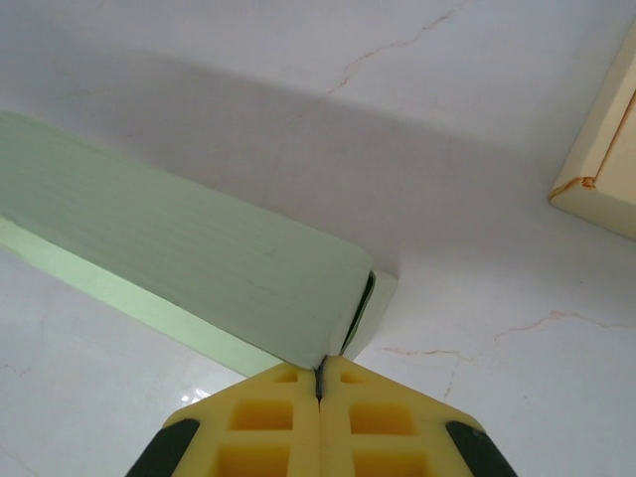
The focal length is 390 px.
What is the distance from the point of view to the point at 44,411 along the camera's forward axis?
25.1cm

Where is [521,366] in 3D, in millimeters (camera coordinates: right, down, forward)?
(98, 61, 185)

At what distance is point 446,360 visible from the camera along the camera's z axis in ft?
0.64

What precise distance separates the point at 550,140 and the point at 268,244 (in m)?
0.16

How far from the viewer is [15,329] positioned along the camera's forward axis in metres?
0.26

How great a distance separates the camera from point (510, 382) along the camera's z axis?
7.31 inches

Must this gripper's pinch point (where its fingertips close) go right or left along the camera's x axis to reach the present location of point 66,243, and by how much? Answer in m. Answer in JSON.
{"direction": "left", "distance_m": 0.074}

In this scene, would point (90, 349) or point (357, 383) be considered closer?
point (357, 383)

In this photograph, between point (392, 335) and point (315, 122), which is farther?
point (315, 122)

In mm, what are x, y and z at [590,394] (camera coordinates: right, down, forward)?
(126, 71, 177)

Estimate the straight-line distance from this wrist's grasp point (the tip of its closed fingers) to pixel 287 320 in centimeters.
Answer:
1.6

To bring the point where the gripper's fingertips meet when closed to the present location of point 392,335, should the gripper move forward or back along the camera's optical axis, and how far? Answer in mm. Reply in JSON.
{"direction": "forward", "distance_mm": 108}

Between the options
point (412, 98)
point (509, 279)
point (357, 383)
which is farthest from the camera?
point (412, 98)

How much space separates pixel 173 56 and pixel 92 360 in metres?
0.20

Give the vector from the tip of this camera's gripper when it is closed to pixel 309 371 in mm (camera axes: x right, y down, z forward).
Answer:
(-3, -6, -11)

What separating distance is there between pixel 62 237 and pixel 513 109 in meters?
0.20

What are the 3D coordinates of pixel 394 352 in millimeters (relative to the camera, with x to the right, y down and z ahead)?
(40, 58, 201)

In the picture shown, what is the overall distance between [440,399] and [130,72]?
27.8 cm

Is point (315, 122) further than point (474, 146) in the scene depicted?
Yes

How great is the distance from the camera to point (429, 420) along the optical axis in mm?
63

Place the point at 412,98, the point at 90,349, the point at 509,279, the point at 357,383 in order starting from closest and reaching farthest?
1. the point at 357,383
2. the point at 509,279
3. the point at 412,98
4. the point at 90,349

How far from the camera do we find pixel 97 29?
10.77 inches

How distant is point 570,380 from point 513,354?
2.6cm

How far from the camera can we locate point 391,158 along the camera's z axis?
0.21m

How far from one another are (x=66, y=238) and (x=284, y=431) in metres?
0.09

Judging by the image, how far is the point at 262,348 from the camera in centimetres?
9.2

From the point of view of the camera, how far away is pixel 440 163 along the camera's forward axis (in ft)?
0.67
